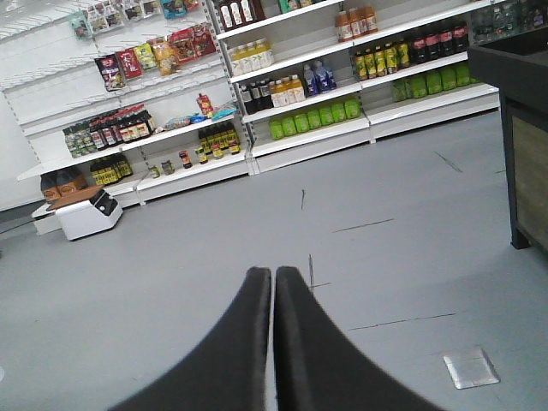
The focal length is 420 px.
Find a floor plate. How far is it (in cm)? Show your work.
Location: (470, 367)
Opposite edges: (449, 372), (491, 363)
Apparent span = √((491 - 449)² + (372 - 363)²) = 43 px
Actual span ≈ 11.8 cm
Depth = focal length × actual span / apparent span = 420 × 11.8 / 43 = 115.3 cm
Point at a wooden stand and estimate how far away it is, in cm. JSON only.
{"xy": [527, 128], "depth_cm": 127.9}
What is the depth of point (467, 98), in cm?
293.2
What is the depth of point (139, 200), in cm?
332.7
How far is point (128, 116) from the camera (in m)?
3.218
